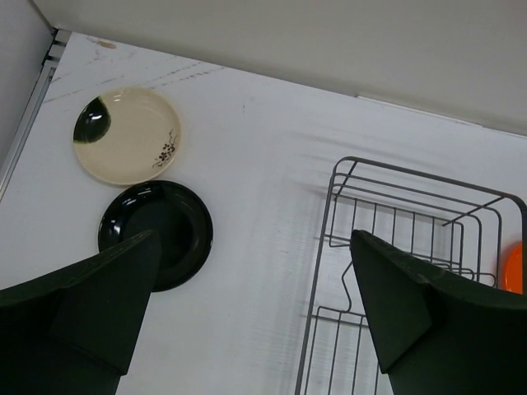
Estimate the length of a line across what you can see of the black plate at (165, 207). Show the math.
True size ≈ 14.8 cm
Opposite edges: (115, 198), (203, 263)
Size in the image = √((203 − 115)² + (263 − 198)²) = 109 px
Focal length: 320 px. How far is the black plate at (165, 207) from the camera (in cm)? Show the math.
Distance from the camera = focal length × true size ÷ size in the image = 320 × 14.8 ÷ 109 = 43.4 cm
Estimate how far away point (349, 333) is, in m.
0.44
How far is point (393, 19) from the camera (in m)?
0.39
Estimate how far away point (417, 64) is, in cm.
45.7
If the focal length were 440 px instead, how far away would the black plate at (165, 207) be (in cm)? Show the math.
Distance from the camera = focal length × true size ÷ size in the image = 440 × 14.8 ÷ 109 = 59.7 cm
